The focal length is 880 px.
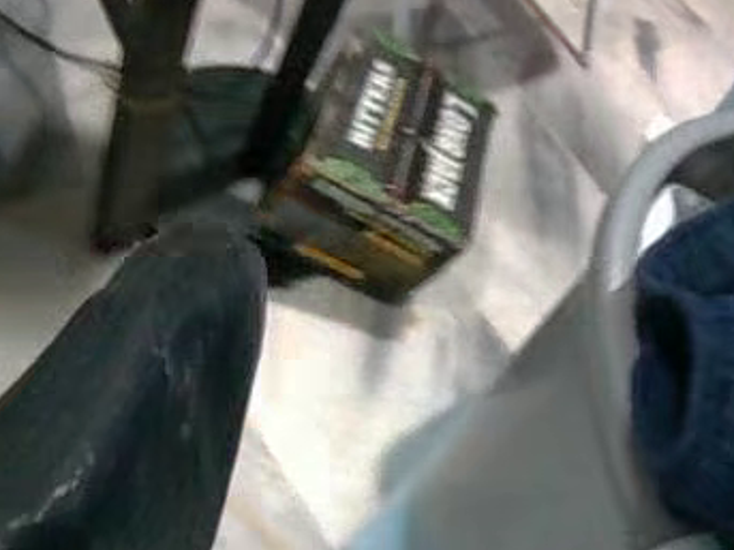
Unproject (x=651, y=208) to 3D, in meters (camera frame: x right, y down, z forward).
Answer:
(0.126, -0.029, 0.373)

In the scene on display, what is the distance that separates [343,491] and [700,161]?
61.4cm

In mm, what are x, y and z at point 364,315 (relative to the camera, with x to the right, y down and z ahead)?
(-1, 47, 1037)

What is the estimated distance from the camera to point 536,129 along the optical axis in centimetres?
130.1

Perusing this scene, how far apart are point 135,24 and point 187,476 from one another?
0.69m

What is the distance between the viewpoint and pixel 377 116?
3.187 ft

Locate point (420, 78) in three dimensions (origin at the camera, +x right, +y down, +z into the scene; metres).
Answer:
(0.064, -0.238, 1.035)

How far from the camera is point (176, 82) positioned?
0.78m

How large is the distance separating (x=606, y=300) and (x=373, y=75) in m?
0.72

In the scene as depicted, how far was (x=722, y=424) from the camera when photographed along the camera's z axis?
0.874 ft

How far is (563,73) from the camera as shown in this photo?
4.572 ft

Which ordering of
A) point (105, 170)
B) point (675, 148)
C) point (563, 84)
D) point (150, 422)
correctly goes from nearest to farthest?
1. point (150, 422)
2. point (675, 148)
3. point (105, 170)
4. point (563, 84)

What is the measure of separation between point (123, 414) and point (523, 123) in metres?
1.28

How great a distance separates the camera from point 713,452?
10.49 inches

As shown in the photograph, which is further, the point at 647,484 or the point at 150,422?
the point at 647,484

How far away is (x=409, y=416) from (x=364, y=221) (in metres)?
0.23

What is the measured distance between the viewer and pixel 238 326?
0.09 m

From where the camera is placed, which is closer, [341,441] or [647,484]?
[647,484]

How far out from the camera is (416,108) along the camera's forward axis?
100.8cm

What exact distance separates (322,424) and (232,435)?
0.88 m

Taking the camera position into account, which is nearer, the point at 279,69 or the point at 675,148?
the point at 675,148

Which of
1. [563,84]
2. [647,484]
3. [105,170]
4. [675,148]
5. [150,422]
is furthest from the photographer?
[563,84]

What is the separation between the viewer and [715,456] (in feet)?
0.87
